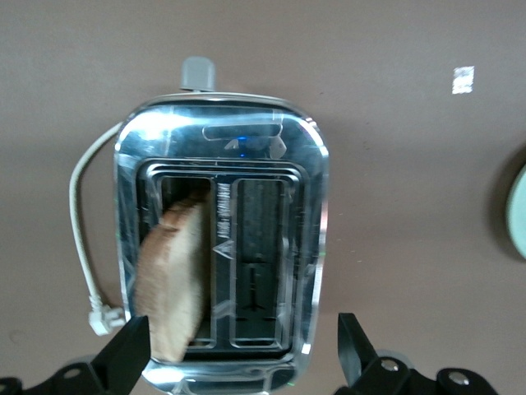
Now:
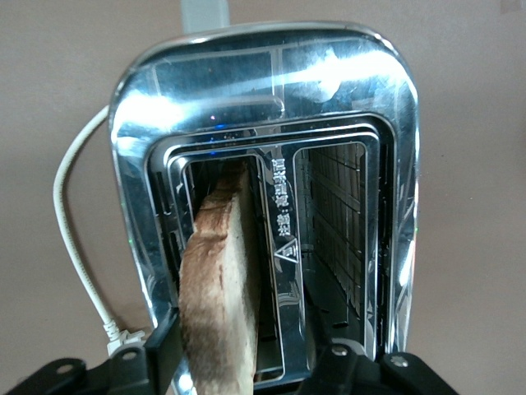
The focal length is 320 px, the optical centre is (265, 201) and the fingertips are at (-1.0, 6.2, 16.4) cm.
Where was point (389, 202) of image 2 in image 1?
[302, 226]
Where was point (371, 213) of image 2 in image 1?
[290, 232]
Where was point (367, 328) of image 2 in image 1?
[280, 322]
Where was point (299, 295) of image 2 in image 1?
[231, 285]
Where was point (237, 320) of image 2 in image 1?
[179, 290]
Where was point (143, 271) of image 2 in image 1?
[122, 246]
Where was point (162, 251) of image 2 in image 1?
[137, 234]
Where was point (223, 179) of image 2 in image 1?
[196, 192]
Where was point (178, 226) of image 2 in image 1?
[151, 219]
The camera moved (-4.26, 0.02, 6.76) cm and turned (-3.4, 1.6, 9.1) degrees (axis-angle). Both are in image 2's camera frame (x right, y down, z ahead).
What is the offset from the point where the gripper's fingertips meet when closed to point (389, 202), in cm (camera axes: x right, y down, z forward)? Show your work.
Same point in image 1: (302, 226)
Lens distortion: small
Without the rotation = (302, 226) rotated by (3.4, -1.6, -9.1) degrees = (295, 202)
Disparity in x = 295 − 389 = -94 px
Pixels from centre = 295 − 265 = 30 px
Depth = (focal length × move right − pixels from centre × move ahead) ÷ disparity = (320 × (-4.26) − 30 × 6.76) ÷ (-94) = (-1363.2 − 202.8) ÷ (-94) = -1566 ÷ (-94) = 16.7 cm
Right of the camera = (x − centre x) × depth ÷ focal length = (389 − 265) × 16.7 ÷ 320 = 6.5 cm
Down from the camera = (y − centre y) × depth ÷ focal length = (202 − 201) × 16.7 ÷ 320 = 0.1 cm
From the fingertips = (right, down, depth) − fingertips = (6.5, 0.1, 16.7) − (-1.0, 6.2, 16.4) = (7.5, -6.1, 0.3) cm
If I closed now, would that point be between the fingertips? no
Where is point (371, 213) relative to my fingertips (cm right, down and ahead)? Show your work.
Same point in image 1: (290, 232)
Lens distortion: small
Without the rotation = (290, 232) rotated by (3.4, -1.6, -9.1) degrees = (284, 209)
Disparity in x = 284 − 371 = -87 px
Pixels from centre = 284 − 265 = 19 px
Depth = (focal length × move right − pixels from centre × move ahead) ÷ disparity = (320 × (-4.26) − 19 × 6.76) ÷ (-87) = (-1363.2 − 128.44) ÷ (-87) = -1491.64 ÷ (-87) = 17.1 cm
Right of the camera = (x − centre x) × depth ÷ focal length = (371 − 265) × 17.1 ÷ 320 = 5.7 cm
Down from the camera = (y − centre y) × depth ÷ focal length = (213 − 201) × 17.1 ÷ 320 = 0.6 cm
From the fingertips = (right, down, depth) − fingertips = (5.7, 0.6, 17.1) − (-1.0, 6.2, 16.4) = (6.7, -5.6, 0.7) cm
If I closed now, would that point be between the fingertips? no
